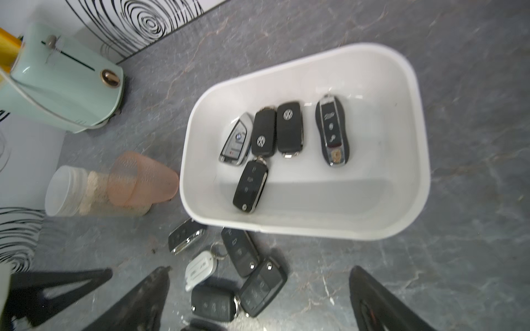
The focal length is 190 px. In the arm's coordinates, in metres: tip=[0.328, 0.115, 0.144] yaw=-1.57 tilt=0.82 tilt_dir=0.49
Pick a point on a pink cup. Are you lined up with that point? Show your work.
Pink cup: pixel (144, 181)
Going straight down, the gripper lands at: (314, 239)
Gap right in the picture ≈ -0.215 m
Gap up in the picture ≈ 0.066 m
Picture right, in the arm's axes = (cos(yaw), sin(yaw)) = (cos(-1.57), sin(-1.57)) = (0.001, -1.000)
Picture up, in the arm's axes = (-sin(yaw), cos(yaw)) = (1.000, 0.001)
Move = gap right × picture right + gap up × picture up = -0.215 × (0.001, -1.000) + 0.066 × (1.000, 0.001) = (0.066, 0.215) m
New position = tip + move = (0.328, 0.115) + (0.066, 0.215) = (0.394, 0.330) m
Distance to move = √(0.066² + 0.215²) = 0.225 m
Lined up (within 0.02 m)? 0.225 ≥ 0.02, so no
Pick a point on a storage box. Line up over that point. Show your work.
Storage box: pixel (416, 171)
Going straight down, the gripper lands at: (314, 239)
Gap right in the picture ≈ 0.089 m
Gap up in the picture ≈ 0.056 m
Picture right, in the arm's axes = (cos(yaw), sin(yaw)) = (cos(-1.57), sin(-1.57)) = (0.001, -1.000)
Picture up, in the arm's axes = (-sin(yaw), cos(yaw)) = (1.000, 0.001)
Move = gap right × picture right + gap up × picture up = 0.089 × (0.001, -1.000) + 0.056 × (1.000, 0.001) = (0.056, -0.089) m
New position = tip + move = (0.328, 0.115) + (0.056, -0.089) = (0.384, 0.026) m
Distance to move = √(0.056² + (-0.089)²) = 0.105 m
Lined up already (within 0.02 m)? 0.105 ≥ 0.02, so no
